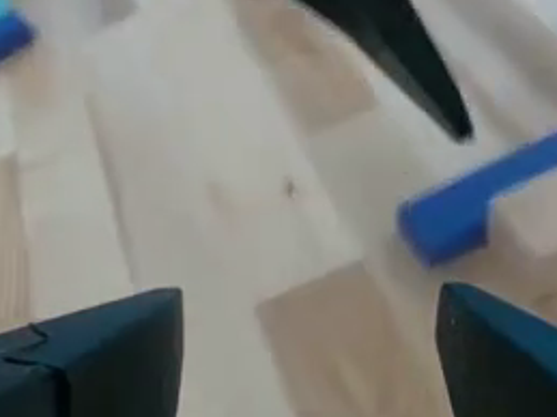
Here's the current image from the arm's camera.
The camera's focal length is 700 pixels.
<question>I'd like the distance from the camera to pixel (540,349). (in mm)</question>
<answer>82</answer>
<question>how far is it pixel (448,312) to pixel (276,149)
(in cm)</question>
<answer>22.8</answer>
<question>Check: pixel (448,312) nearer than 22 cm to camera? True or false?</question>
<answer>True</answer>
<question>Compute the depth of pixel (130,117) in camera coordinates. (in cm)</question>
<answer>36.0</answer>
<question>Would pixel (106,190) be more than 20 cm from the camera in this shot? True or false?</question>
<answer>True</answer>
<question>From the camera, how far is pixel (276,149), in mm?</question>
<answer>325</answer>
